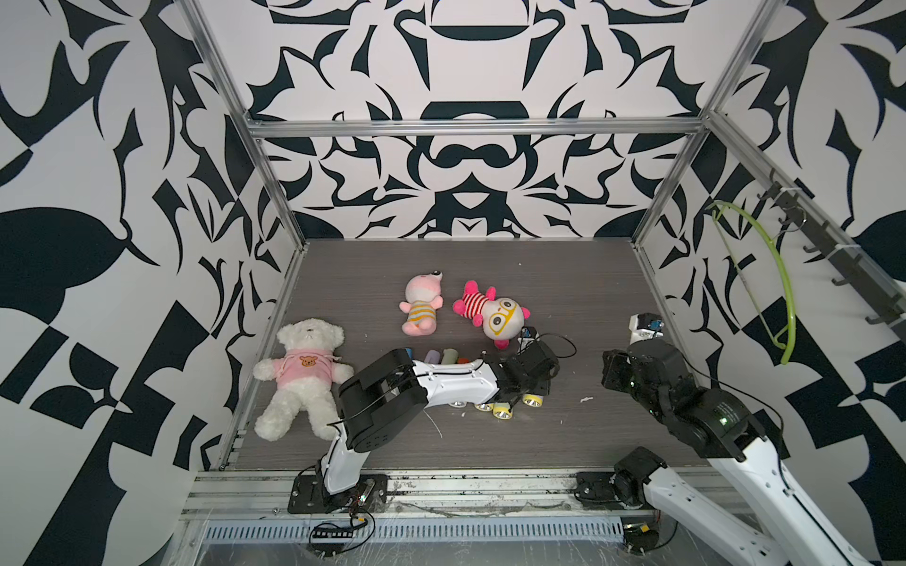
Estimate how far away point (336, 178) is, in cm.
107.6
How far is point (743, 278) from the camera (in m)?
0.80
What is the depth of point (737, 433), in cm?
45.2
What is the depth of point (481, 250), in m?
1.23
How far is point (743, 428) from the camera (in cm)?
45.6
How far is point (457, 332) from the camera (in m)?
0.99
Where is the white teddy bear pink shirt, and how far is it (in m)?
(305, 375), 0.839 m
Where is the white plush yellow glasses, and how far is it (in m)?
(501, 319), 0.943 m
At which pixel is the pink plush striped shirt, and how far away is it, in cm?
(423, 291), 100.6 cm
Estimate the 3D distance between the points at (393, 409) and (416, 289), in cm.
55.0
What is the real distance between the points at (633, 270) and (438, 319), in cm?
67.6
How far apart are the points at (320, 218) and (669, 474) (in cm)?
113.5
